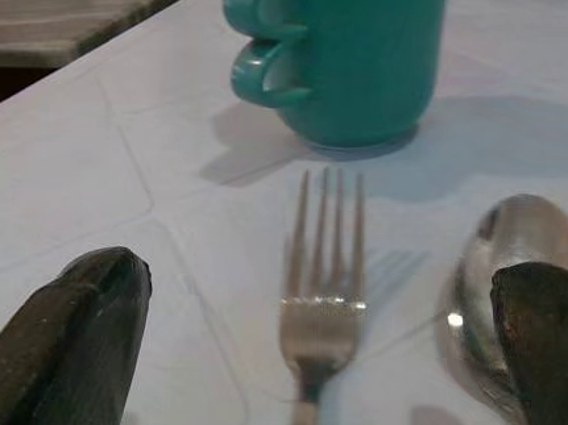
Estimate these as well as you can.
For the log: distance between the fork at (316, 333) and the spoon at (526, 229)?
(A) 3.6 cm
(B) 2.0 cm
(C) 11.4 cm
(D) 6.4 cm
(D) 6.4 cm

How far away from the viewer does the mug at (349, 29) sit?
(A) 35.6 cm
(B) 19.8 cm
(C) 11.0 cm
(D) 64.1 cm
(B) 19.8 cm

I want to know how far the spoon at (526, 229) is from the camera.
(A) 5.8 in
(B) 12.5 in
(A) 5.8 in

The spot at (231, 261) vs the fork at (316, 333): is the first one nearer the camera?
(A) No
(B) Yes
(A) No

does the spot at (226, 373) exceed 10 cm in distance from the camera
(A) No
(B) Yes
(B) Yes

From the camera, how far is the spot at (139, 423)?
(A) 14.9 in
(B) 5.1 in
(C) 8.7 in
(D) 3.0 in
(B) 5.1 in

